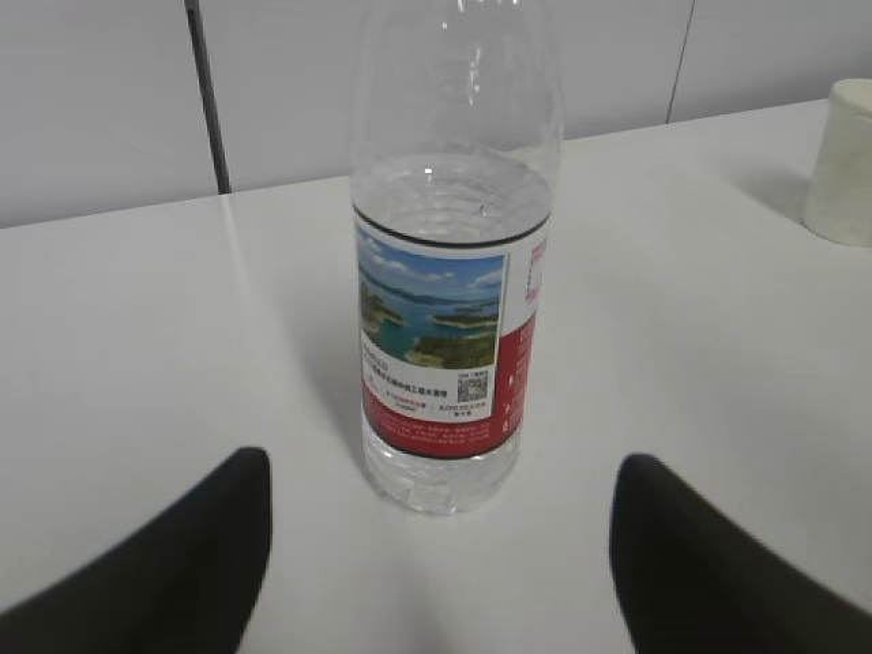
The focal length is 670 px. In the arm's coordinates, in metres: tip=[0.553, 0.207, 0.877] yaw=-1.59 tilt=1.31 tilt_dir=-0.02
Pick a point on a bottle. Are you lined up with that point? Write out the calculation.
Bottle: at (458, 108)
Where the gripper would land, going straight down: below the picture
Offset right in the picture ≈ 0.002 m
Offset up in the picture ≈ 0.092 m
Picture right, in the arm's axes = (cos(yaw), sin(yaw)) = (cos(-1.59), sin(-1.59)) = (-0.019, -1.000)
Picture up, in the arm's axes = (-sin(yaw), cos(yaw)) = (1.000, -0.019)
Move = offset right * picture right + offset up * picture up = 0.002 * (-0.019, -1.000) + 0.092 * (1.000, -0.019) = (0.092, -0.004) m
Goal = tip + move = (0.553, 0.207) + (0.092, -0.004) = (0.645, 0.203) m
Distance to move = sqrt(0.092^2 + (-0.004)^2) = 0.092 m
Lined up (within 0.02 m)? 0.092 >= 0.02, so no
